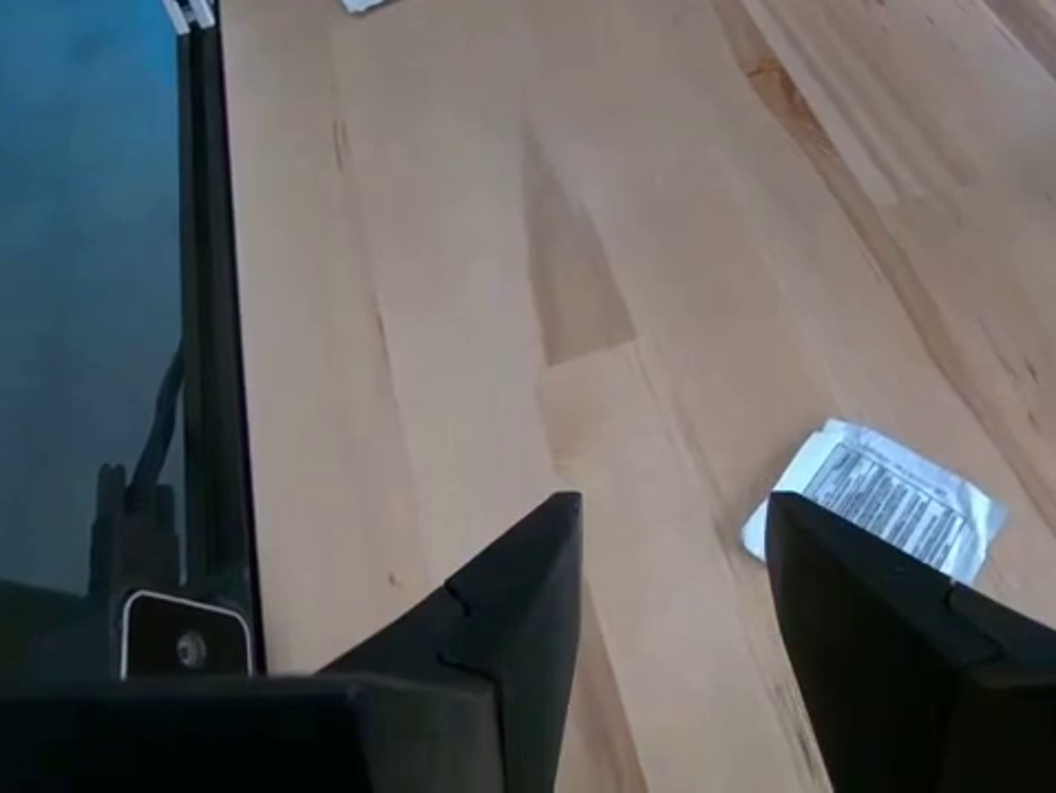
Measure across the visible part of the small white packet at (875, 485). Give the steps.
Physical size: about 5.5 cm
Endpoints: (800, 448), (988, 541)
Apparent size = sqrt((988 - 800)^2 + (541 - 448)^2) = 210 px
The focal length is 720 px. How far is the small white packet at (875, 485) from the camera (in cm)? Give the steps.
Depth = focal length * physical size / apparent size = 720 * 5.5 / 210 = 18.9 cm
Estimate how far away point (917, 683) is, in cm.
6.3
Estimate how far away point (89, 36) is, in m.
0.34
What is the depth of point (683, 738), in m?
0.18
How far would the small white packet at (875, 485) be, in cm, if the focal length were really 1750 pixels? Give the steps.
Depth = focal length * physical size / apparent size = 1750 * 5.5 / 210 = 45.8 cm
